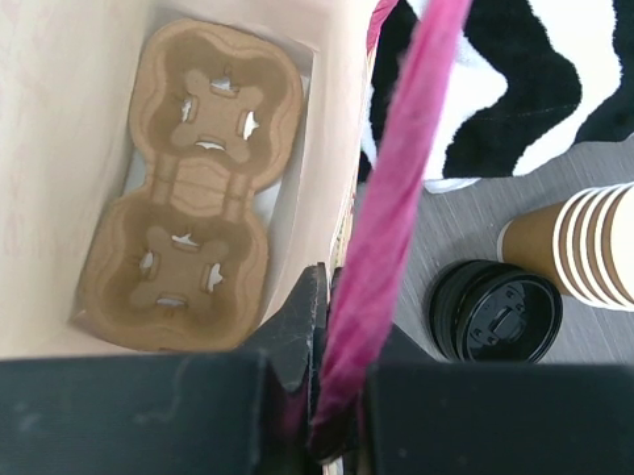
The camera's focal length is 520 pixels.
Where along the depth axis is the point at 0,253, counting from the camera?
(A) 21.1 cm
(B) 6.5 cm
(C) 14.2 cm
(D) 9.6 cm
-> (A)
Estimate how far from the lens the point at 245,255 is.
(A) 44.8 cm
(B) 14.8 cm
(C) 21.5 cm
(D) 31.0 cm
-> (D)
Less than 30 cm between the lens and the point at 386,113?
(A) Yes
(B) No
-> (B)
